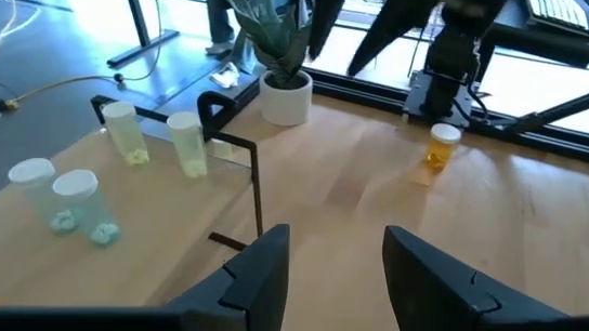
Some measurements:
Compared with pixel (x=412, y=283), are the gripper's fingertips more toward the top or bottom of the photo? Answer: top
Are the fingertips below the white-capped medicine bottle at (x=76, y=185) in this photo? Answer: yes
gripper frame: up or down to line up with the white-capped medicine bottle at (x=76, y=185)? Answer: down
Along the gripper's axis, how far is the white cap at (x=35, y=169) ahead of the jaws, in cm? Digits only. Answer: 14.9
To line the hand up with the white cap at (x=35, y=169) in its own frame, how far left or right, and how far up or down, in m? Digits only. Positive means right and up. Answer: -0.213, -0.023
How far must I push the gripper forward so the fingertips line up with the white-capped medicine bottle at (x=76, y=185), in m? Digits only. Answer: 0.135
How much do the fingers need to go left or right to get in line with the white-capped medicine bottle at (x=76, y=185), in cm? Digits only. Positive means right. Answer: -17.5
